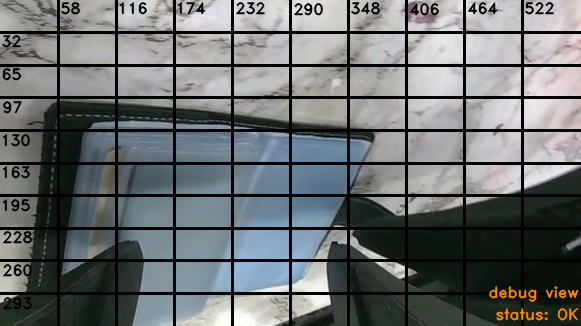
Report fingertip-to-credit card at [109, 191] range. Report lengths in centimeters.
4.7cm
